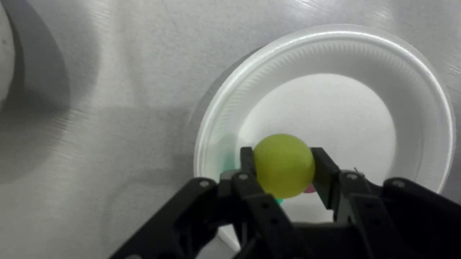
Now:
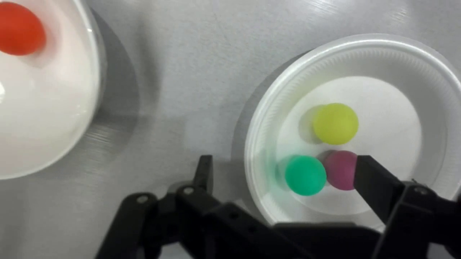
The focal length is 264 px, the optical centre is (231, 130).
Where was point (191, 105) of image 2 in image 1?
[134, 102]
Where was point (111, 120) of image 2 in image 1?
[36, 118]
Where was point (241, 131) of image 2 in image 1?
[194, 134]
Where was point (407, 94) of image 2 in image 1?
[382, 96]
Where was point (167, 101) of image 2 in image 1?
[105, 97]
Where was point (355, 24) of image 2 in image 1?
[325, 14]
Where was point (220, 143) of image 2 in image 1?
[171, 148]
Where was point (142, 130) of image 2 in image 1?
[76, 131]
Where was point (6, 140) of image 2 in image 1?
out of view
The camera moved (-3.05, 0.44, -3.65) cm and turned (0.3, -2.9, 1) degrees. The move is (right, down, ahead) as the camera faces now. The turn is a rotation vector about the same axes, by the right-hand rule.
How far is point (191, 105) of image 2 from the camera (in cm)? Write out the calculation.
Match in image 1: (134, 102)
Lens distortion: small
Without the rotation = (134, 102) rotated by (-0.3, 2.9, -1) degrees = (148, 105)
Shift in x = 148 − 191 = -43 px
Pixels from centre = 148 − 231 = -83 px
Depth = (focal length × move right − pixels from centre × move ahead) / shift = (264 × (-3.05) − (-83) × (-3.65)) / (-43) = (-805.2 − 302.95) / (-43) = -1108.15 / (-43) = 25.8 cm
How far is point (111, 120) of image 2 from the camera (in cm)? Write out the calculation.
Match in image 1: (36, 118)
Lens distortion: small
Without the rotation = (36, 118) rotated by (-0.3, 2.9, -1) degrees = (56, 123)
Shift in x = 56 − 111 = -55 px
Pixels from centre = 56 − 231 = -175 px
Depth = (focal length × move right − pixels from centre × move ahead) / shift = (264 × (-3.05) − (-175) × (-3.65)) / (-55) = (-805.2 − 638.75) / (-55) = -1443.95 / (-55) = 26.3 cm
